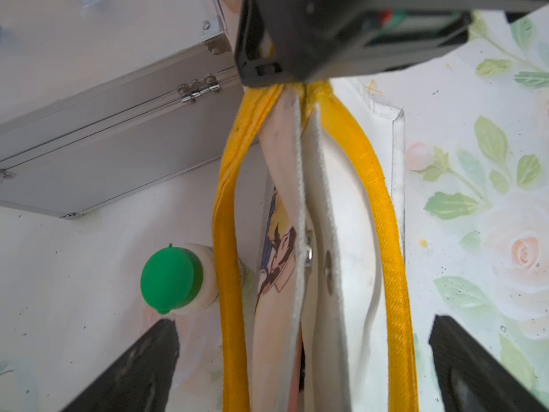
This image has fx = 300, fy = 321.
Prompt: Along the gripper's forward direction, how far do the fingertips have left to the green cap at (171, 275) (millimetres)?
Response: 91 mm

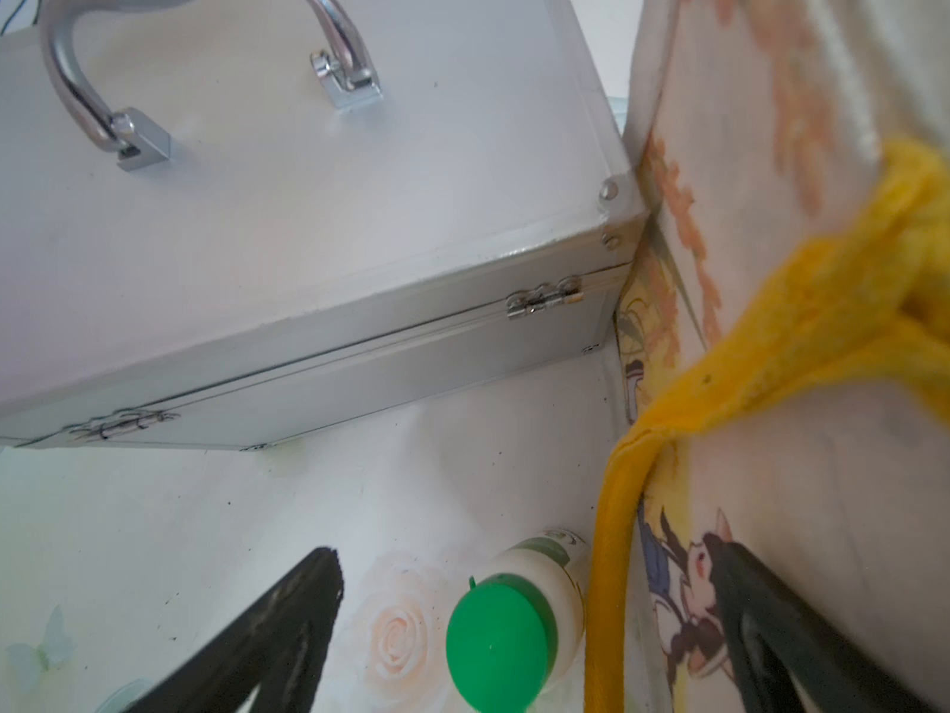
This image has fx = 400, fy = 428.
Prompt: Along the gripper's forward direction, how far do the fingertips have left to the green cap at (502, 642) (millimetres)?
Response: 24 mm

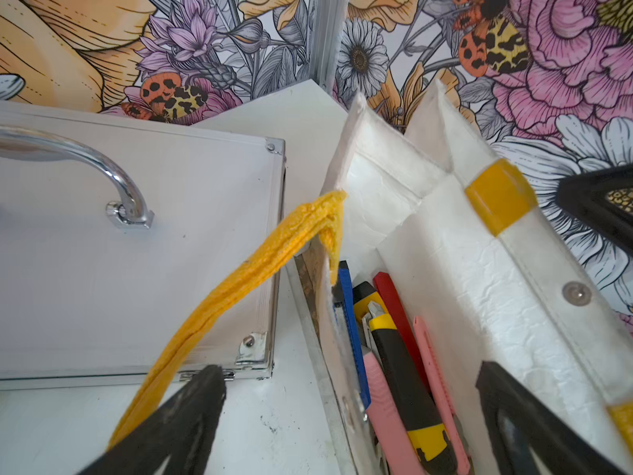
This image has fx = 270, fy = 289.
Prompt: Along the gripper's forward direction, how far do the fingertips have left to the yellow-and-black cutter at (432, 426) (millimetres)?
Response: 85 mm

